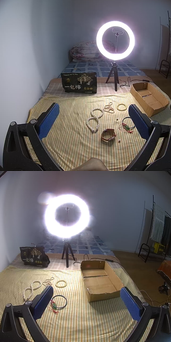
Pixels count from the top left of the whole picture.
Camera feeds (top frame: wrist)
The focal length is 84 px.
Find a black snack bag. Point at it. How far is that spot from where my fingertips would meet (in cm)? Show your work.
Where the fingertips would meet: at (92, 101), depth ≈ 13.1 cm
Black snack bag: at (79, 82), depth ≈ 54.5 cm
Forward = object depth − fingertip depth = 54.5 − 13.1 = 41.4 cm
Right of the fingertips ≈ -8.8 cm
Down from the fingertips ≈ -1.6 cm
Total distance = √(forward² + right² + down²) = √(41.4² + (-8.8)² + (-1.6)²) = 42.4 cm
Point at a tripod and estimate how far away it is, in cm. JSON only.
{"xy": [114, 70], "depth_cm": 57.7}
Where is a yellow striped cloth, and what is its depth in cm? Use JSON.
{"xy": [68, 130], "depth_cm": 31.6}
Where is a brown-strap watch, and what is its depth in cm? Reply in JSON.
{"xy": [108, 135], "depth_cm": 29.8}
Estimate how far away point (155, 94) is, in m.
0.468
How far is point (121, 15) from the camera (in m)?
1.322
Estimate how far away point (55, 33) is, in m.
0.720
